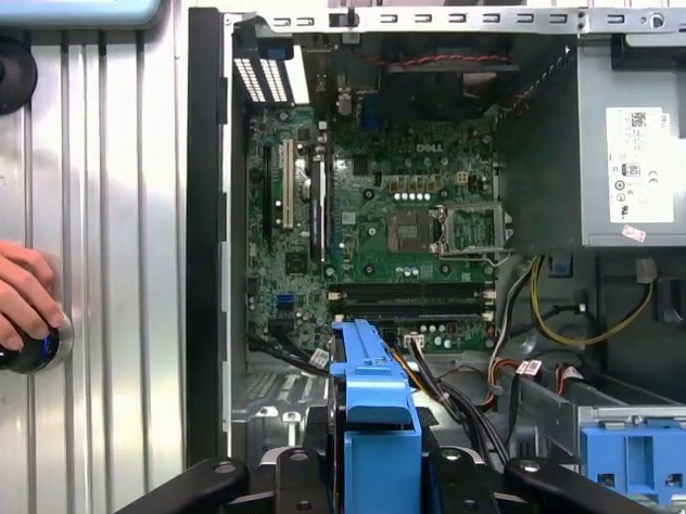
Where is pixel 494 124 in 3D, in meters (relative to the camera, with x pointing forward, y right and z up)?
(0.434, 0.152, 0.133)

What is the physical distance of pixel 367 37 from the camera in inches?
11.07

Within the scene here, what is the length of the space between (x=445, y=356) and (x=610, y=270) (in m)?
0.178

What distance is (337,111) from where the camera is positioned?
1.405 ft

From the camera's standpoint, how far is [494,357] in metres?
0.409

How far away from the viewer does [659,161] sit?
287 millimetres

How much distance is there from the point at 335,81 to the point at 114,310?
0.316 m

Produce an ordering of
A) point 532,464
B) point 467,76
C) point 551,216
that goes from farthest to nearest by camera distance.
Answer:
point 551,216 > point 467,76 > point 532,464

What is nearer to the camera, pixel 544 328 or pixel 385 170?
pixel 544 328

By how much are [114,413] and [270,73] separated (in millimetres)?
367

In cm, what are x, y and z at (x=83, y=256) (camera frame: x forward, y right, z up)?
(44.3, -27.1, 0.1)

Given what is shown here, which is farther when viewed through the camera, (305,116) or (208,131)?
(305,116)

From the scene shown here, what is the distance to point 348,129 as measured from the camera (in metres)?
0.430

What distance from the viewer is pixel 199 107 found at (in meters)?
0.271

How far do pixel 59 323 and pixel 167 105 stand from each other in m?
0.246

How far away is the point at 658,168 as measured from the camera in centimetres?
28.7

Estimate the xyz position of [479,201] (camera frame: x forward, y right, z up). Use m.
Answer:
(0.426, 0.134, 0.055)

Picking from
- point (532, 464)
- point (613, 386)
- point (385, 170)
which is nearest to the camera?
point (532, 464)

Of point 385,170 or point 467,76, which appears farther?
point 385,170

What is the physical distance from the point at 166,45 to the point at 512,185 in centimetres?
38.3

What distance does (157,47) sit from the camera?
1.486ft

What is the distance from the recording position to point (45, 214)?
0.444 m
